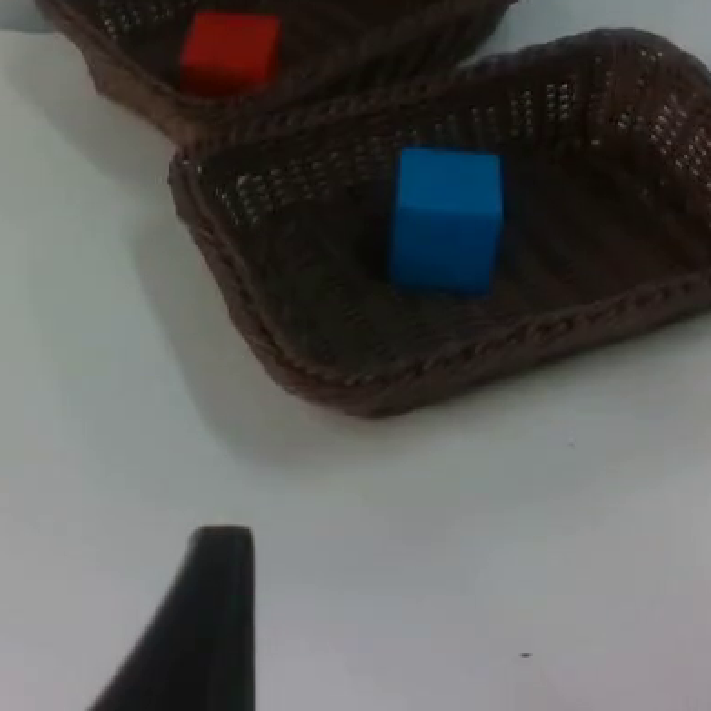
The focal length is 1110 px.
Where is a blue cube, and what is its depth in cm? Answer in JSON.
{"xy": [448, 219], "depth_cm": 52.7}
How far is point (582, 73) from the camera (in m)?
0.625
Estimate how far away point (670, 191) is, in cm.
60.5
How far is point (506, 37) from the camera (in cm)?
74.5
